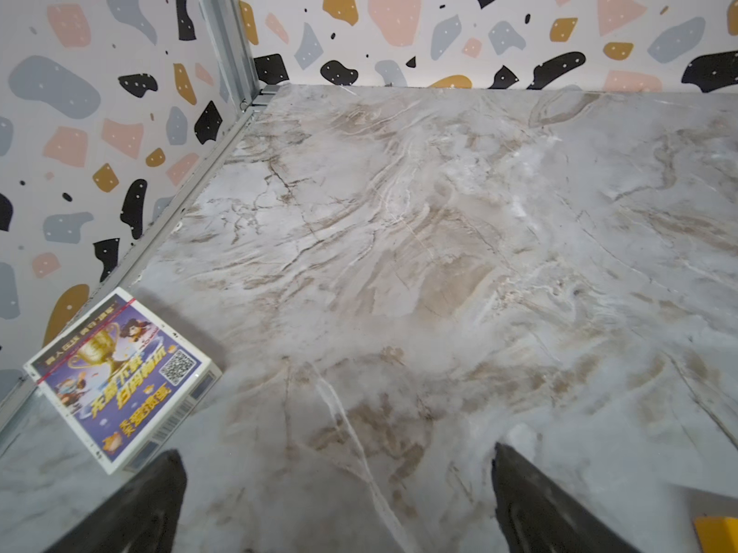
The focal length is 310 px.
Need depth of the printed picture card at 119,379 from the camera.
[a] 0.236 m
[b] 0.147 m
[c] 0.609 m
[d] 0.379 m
[b]
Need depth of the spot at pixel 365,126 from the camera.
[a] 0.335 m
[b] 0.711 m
[a]
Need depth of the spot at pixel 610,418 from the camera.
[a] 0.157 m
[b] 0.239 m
[a]
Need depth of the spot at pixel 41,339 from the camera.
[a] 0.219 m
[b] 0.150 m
[a]
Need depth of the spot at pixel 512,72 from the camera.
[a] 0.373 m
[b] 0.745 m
[a]
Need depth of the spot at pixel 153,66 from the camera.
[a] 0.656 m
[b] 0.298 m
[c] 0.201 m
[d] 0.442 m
[b]
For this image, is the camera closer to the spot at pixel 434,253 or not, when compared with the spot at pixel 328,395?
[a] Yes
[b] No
[b]
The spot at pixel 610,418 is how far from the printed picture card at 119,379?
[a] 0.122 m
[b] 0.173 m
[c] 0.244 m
[c]
